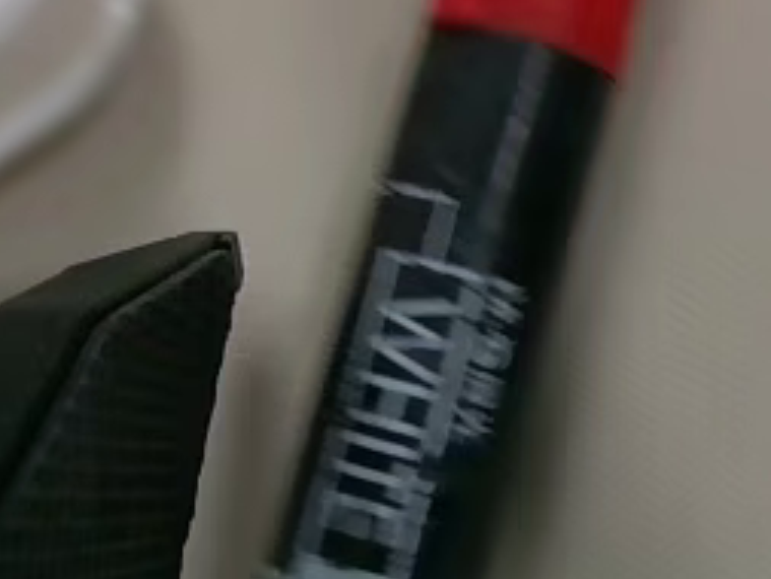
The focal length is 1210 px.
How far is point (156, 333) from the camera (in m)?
0.08
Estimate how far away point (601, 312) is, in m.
0.11
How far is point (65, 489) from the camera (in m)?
0.07
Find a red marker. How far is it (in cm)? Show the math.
Position in the image: (461, 342)
Edges: (349, 303), (537, 354)
Size in pixels = √((537 − 349)² + (354 − 303)²) = 195 px
Real size ≈ 1.5 cm
Distance from the camera = focal length × real size ÷ size in pixels = 1210 × 1.5 ÷ 195 = 9.3 cm
